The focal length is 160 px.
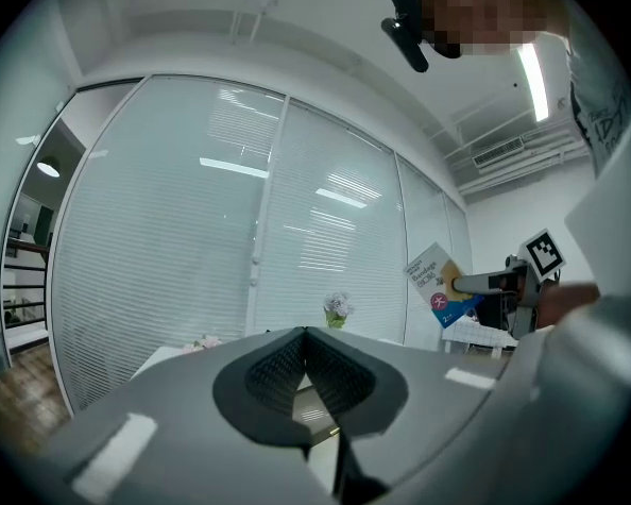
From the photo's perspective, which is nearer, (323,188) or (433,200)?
(323,188)

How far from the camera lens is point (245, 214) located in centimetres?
68.6

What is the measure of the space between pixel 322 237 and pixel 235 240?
0.442m

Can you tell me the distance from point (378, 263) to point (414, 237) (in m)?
0.550

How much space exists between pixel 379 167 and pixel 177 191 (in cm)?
141.9

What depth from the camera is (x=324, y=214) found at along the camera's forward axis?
34.98 inches

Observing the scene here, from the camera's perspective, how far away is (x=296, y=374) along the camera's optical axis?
88 millimetres

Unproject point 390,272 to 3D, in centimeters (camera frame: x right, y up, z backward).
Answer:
(53.3, -14.4, -108.3)

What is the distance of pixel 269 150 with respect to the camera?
2.564 feet

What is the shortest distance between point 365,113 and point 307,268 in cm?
172.1

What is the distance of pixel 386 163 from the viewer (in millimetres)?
1289

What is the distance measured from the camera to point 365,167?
1136mm

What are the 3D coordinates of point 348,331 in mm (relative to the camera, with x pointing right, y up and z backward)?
(195, -452, -860)

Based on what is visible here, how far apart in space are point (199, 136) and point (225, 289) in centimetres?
80.0

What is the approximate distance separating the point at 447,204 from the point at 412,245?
143.4 cm

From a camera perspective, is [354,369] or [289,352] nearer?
[354,369]

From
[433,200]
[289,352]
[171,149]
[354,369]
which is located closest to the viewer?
[354,369]

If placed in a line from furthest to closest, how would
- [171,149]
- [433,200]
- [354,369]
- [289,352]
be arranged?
[433,200]
[171,149]
[289,352]
[354,369]

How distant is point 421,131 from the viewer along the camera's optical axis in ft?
6.731

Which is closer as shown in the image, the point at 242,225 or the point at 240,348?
the point at 240,348

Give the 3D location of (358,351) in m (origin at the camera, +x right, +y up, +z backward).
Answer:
(0.021, -0.048, -0.069)

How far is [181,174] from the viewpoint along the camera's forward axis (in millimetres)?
558

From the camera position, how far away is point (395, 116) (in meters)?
1.679
